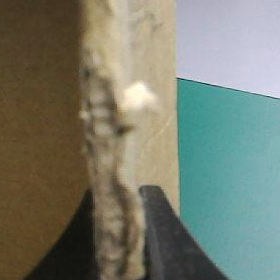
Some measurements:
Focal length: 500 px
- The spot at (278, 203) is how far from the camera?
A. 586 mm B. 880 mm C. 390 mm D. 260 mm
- A
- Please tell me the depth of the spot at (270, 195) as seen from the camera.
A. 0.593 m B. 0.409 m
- A
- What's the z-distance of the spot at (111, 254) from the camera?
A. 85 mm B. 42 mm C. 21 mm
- A
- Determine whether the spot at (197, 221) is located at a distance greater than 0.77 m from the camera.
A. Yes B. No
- B
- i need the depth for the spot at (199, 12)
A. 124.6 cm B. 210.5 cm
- B
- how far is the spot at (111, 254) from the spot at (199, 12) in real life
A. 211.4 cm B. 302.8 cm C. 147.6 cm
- A
